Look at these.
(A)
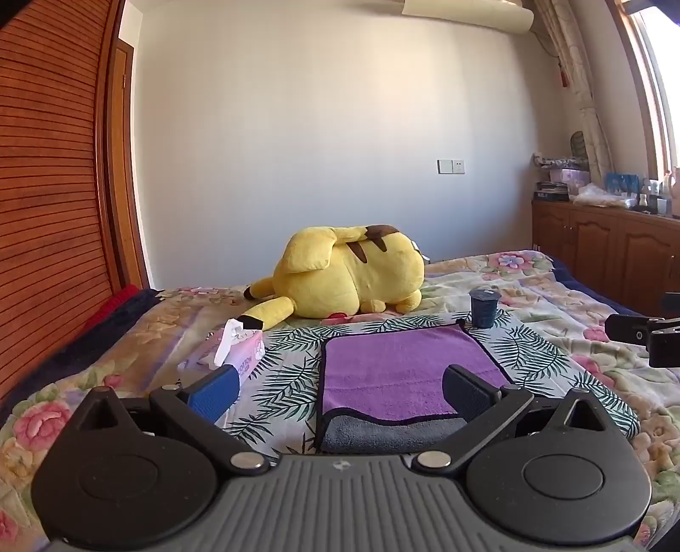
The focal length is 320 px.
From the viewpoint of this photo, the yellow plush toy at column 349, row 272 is seventy-eight centimetres away.
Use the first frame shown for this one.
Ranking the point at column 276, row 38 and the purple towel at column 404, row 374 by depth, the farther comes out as the point at column 276, row 38.
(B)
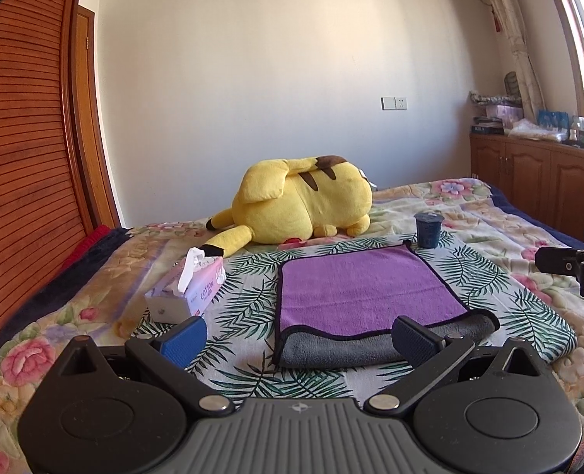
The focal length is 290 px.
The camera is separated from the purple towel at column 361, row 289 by forty-seven centimetres.
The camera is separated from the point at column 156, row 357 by eight centimetres.
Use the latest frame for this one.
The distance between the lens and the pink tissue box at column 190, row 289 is forty-three centimetres.
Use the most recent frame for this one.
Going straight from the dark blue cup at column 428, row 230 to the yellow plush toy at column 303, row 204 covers thirty-three centimetres.
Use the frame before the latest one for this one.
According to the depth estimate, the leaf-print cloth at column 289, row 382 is forty-eight centimetres from the camera.
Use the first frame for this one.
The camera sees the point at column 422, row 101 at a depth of one hundred fifty-seven centimetres.
